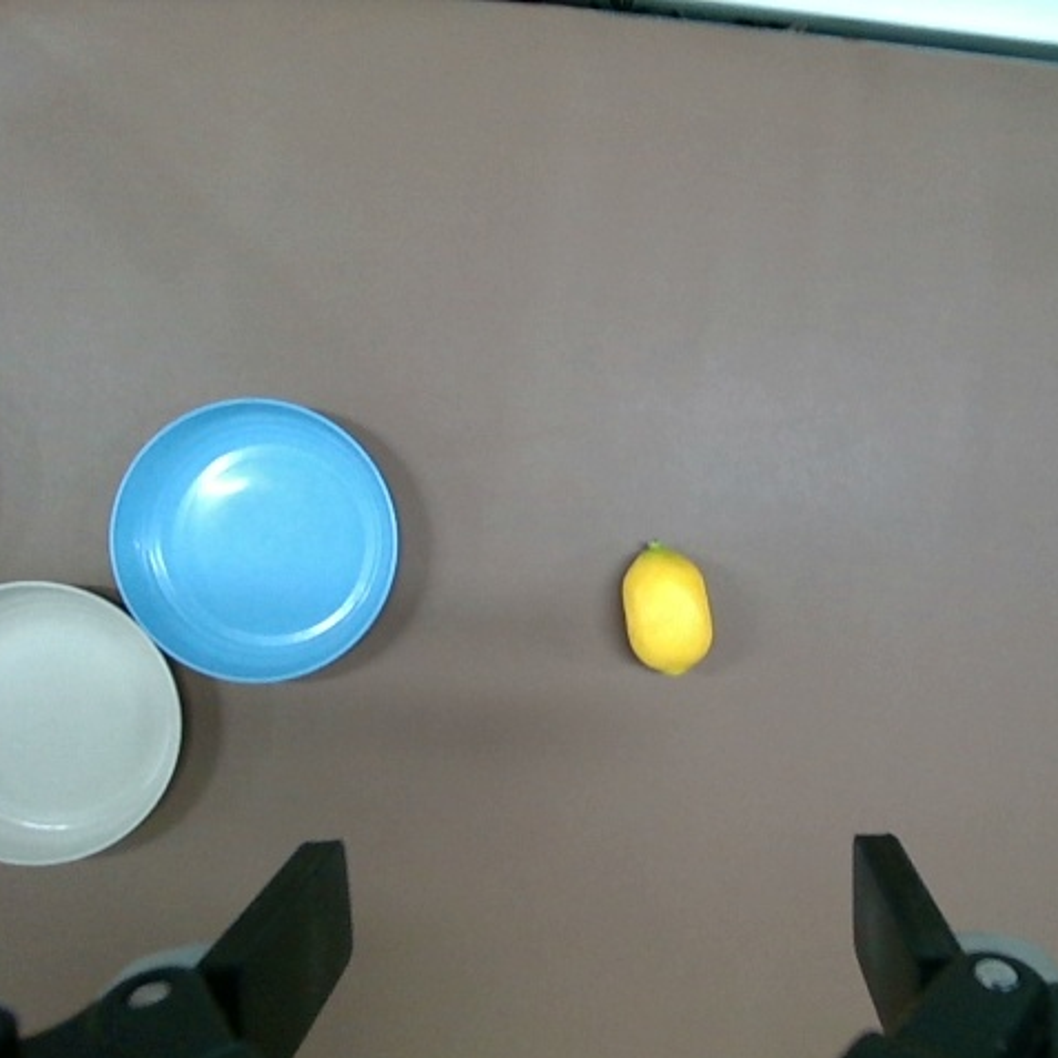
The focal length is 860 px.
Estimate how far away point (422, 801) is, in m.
0.629
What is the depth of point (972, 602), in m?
0.639
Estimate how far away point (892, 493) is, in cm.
63.5
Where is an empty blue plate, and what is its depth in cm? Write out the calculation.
Pixel: (256, 540)
Opposite edges: (153, 439), (356, 643)
Apparent size = √((356 - 153)² + (643 - 439)²) = 288 px
Actual size ≈ 20.0 cm
Depth = focal length · actual size / apparent size = 860 · 20.0 / 288 = 59.7 cm
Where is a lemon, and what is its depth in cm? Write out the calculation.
Pixel: (666, 611)
Opposite edges: (657, 541), (676, 675)
Apparent size = √((676 - 657)² + (675 - 541)²) = 135 px
Actual size ≈ 9.3 cm
Depth = focal length · actual size / apparent size = 860 · 9.3 / 135 = 59.2 cm
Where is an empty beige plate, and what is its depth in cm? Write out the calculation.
Pixel: (45, 724)
Opposite edges: (63, 584), (63, 861)
Apparent size = 861 - 584 = 277 px
Actual size ≈ 19.5 cm
Depth = focal length · actual size / apparent size = 860 · 19.5 / 277 = 60.5 cm
